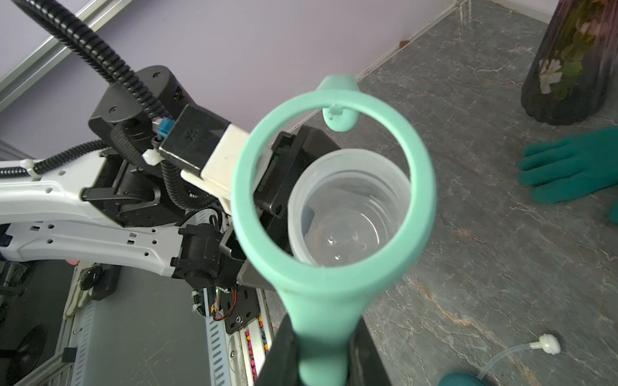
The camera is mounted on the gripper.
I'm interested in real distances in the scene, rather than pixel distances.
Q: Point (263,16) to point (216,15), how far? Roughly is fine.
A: 4 in
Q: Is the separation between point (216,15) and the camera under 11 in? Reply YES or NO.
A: NO
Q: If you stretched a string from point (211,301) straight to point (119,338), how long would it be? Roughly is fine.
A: 10 in
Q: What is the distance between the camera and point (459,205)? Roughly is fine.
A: 16 in
